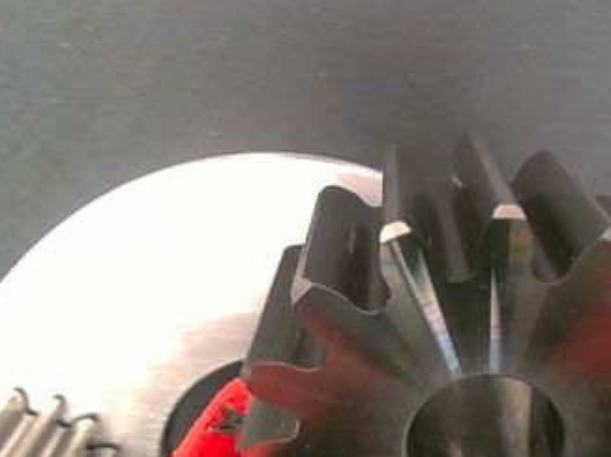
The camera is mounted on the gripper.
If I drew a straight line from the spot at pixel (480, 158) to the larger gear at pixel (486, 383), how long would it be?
roughly 25 millimeters

